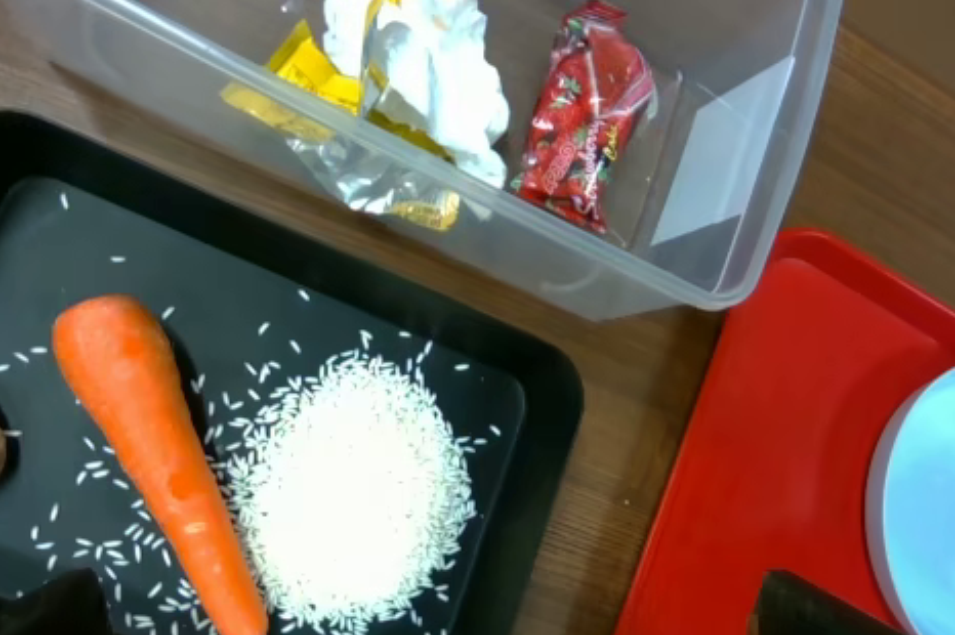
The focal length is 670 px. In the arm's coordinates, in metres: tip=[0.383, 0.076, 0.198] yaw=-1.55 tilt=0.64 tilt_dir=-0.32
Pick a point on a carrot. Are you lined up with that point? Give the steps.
Carrot: at (109, 336)
Where the gripper would land if lowered straight down: (317, 507)
Offset right in the image ≈ -0.082 m
Offset up in the image ≈ 0.064 m
Image right, in the arm's axes = (cos(yaw), sin(yaw)) = (cos(-1.55), sin(-1.55)) = (0.021, -1.000)
Image up, in the arm's axes = (-sin(yaw), cos(yaw)) = (1.000, 0.021)
Move = offset right · image right + offset up · image up = -0.082 · (0.021, -1.000) + 0.064 · (1.000, 0.021) = (0.062, 0.083) m
Goal = tip + move = (0.383, 0.076) + (0.062, 0.083) = (0.445, 0.159) m
Length of the move = √(0.062² + 0.083²) = 0.104 m
Lined up (within 0.02 m)? 0.104 ≥ 0.02, so no
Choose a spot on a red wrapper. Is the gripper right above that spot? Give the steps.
Red wrapper: at (595, 97)
Where the gripper would land if lowered straight down: (317, 507)
Offset right in the image ≈ 0.124 m
Offset up in the image ≈ 0.196 m
Image right, in the arm's axes = (cos(yaw), sin(yaw)) = (cos(-1.55), sin(-1.55)) = (0.021, -1.000)
Image up, in the arm's axes = (-sin(yaw), cos(yaw)) = (1.000, 0.021)
Move = offset right · image right + offset up · image up = 0.124 · (0.021, -1.000) + 0.196 · (1.000, 0.021) = (0.199, -0.120) m
Goal = tip + move = (0.383, 0.076) + (0.199, -0.120) = (0.582, -0.044) m
Length of the move = √(0.199² + (-0.120)²) = 0.232 m
Lined up (within 0.02 m)? 0.232 ≥ 0.02, so no
